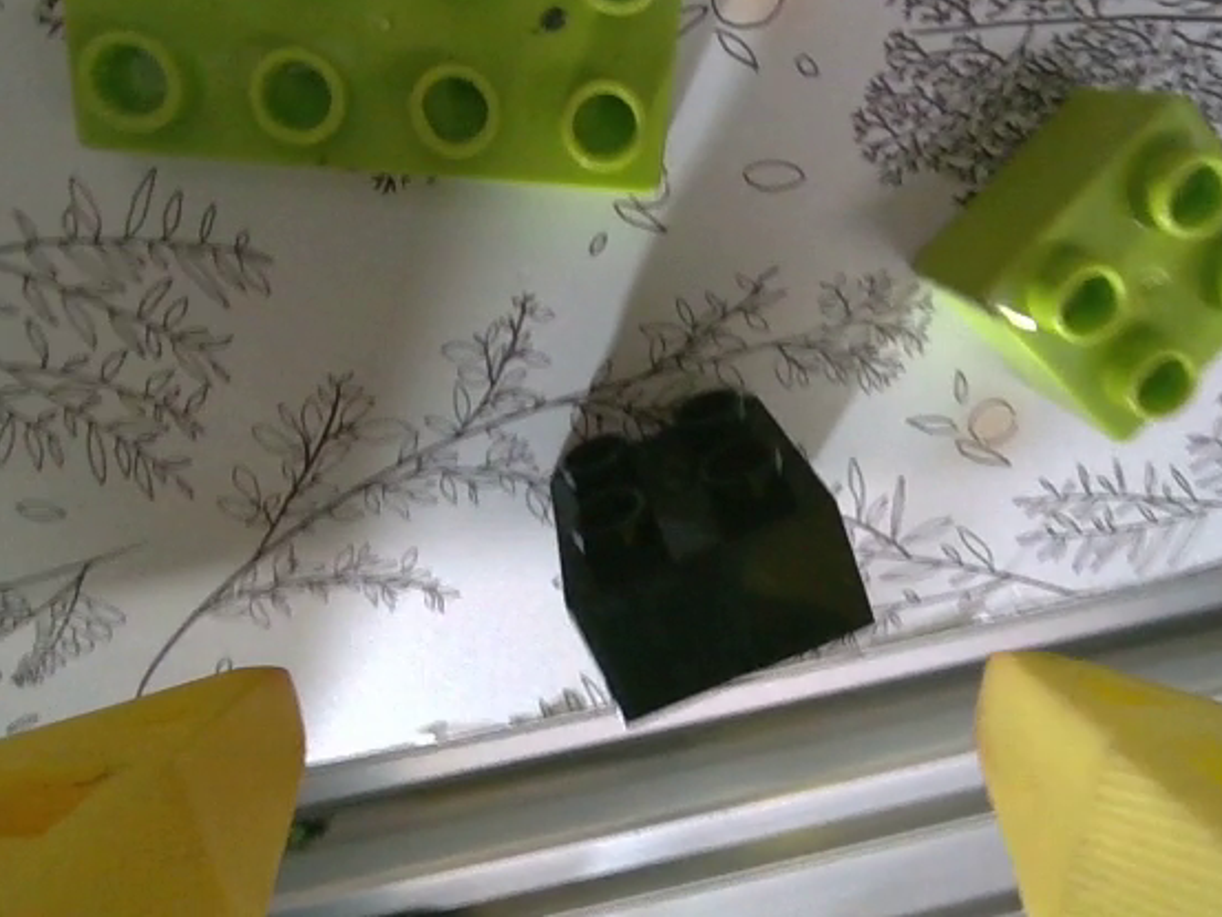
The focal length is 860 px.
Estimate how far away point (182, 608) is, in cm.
12.1
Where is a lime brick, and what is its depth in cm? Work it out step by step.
Pixel: (1117, 255)
Opposite edges: (1016, 153), (1221, 352)
Size in pixels = √((1221 - 1016)² + (352 - 153)²) = 286 px
True size ≈ 3.6 cm
Depth = focal length · true size / size in pixels = 860 · 3.6 / 286 = 10.8 cm
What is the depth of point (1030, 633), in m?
0.14
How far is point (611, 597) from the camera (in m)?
0.09
